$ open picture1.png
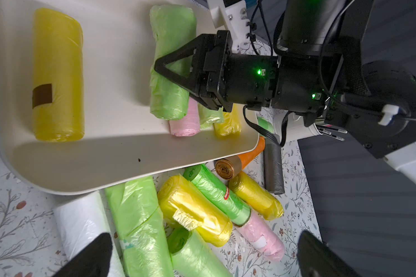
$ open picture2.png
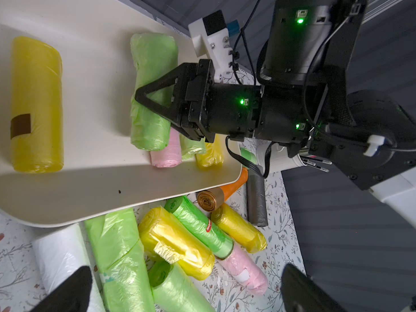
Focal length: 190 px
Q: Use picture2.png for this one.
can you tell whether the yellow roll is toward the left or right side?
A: left
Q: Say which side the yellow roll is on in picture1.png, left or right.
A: left
